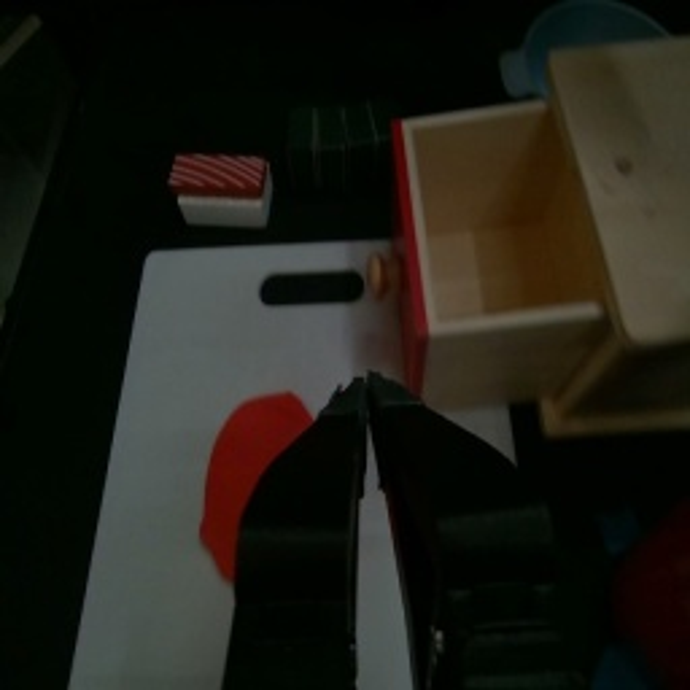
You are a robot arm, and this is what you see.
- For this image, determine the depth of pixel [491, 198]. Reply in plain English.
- The depth is 12.5 inches.
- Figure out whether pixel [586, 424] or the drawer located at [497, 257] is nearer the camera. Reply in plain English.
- Pixel [586, 424], I think.
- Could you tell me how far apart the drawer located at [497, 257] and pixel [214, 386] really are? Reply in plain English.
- 9.0 inches
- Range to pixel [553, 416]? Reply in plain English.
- Roughly 11.4 inches from the viewpoint.
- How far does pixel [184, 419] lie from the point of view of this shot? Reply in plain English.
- Estimated at 11.9 inches.
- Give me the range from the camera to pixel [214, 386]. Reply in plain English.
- Roughly 12.2 inches.
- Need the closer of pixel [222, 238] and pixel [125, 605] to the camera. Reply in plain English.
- It looks like pixel [125, 605] is nearer.
